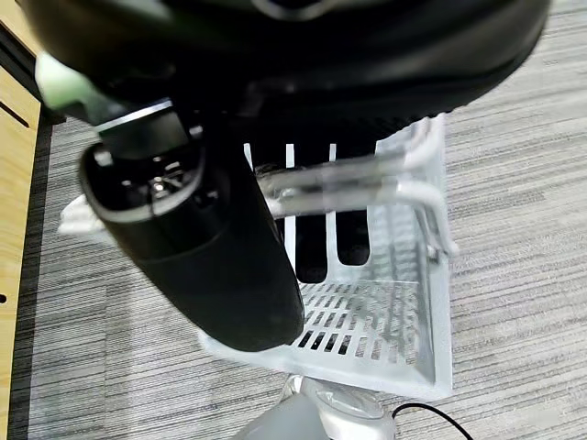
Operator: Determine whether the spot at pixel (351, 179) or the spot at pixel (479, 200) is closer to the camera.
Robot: the spot at pixel (351, 179)
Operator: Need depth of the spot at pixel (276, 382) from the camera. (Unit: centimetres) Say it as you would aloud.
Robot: fifty-seven centimetres
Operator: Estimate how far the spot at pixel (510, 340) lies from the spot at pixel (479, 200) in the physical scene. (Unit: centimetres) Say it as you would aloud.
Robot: thirty-two centimetres
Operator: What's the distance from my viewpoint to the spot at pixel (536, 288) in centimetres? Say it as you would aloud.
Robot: fifty-eight centimetres
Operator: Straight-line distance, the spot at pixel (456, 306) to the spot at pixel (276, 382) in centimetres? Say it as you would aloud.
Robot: forty-one centimetres
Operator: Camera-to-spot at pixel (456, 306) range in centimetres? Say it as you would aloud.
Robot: fifty-nine centimetres
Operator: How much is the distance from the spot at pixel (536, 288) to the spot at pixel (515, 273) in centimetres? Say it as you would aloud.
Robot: five centimetres
